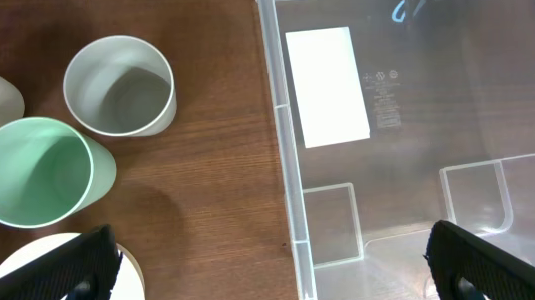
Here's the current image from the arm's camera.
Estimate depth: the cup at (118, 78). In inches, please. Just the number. 11.7
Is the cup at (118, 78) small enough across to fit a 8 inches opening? Yes
